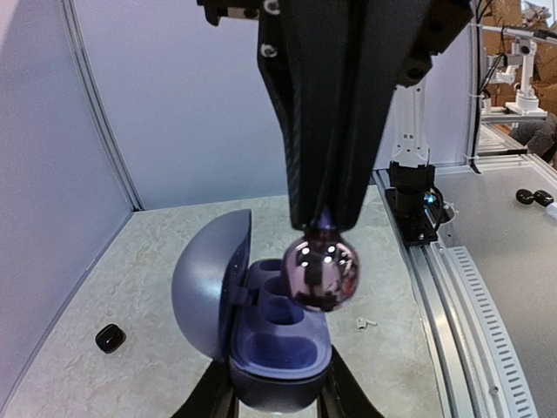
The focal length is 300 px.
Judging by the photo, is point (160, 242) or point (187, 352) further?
point (160, 242)

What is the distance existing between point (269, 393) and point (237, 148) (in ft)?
2.440

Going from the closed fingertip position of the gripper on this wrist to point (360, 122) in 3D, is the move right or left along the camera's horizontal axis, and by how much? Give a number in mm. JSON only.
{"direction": "right", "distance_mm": 18}

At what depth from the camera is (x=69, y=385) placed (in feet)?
1.171

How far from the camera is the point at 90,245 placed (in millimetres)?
684

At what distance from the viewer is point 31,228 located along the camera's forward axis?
19.66 inches

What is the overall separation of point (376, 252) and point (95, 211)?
28.42 inches

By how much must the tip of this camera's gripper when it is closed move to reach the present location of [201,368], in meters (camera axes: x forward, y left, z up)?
(0.289, 0.110, -0.187)

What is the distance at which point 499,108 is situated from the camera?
3.283ft

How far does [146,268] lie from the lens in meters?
0.602

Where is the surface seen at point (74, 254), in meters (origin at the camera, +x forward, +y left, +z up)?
(0.621, 0.507, -0.124)

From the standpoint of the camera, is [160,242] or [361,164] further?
[160,242]

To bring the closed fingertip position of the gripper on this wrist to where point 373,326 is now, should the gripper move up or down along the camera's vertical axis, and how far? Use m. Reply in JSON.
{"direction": "down", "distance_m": 0.124}

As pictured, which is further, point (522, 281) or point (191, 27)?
point (191, 27)

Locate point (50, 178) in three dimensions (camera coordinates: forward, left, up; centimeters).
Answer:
(56.8, 54.0, 6.4)

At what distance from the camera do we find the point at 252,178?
2.683ft

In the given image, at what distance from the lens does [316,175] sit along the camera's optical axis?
6.2cm

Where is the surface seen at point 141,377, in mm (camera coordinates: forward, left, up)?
(374, 208, -266)

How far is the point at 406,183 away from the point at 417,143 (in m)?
0.087

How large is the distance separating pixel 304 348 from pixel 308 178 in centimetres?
4.5

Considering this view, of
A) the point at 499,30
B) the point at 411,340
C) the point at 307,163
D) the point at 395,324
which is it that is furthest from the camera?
the point at 499,30

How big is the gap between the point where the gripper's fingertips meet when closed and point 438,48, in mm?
133

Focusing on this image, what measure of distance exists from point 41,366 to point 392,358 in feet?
2.042

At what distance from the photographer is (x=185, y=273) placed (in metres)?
0.070

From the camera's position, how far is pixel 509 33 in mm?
538

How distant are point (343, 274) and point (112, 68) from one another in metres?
0.865

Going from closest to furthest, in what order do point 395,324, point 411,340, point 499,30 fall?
point 411,340 → point 395,324 → point 499,30
